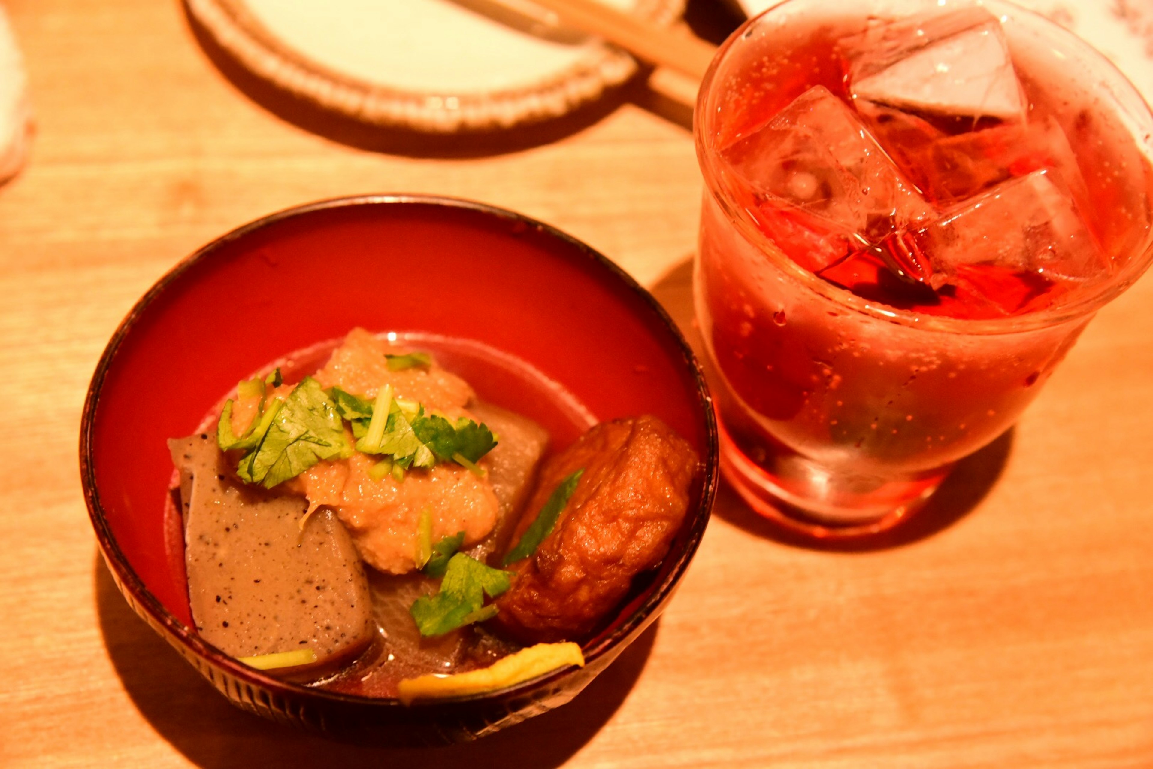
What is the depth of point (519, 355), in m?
0.335
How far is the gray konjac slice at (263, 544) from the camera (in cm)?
30.8
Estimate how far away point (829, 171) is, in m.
0.325
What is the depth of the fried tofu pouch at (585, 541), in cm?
30.5
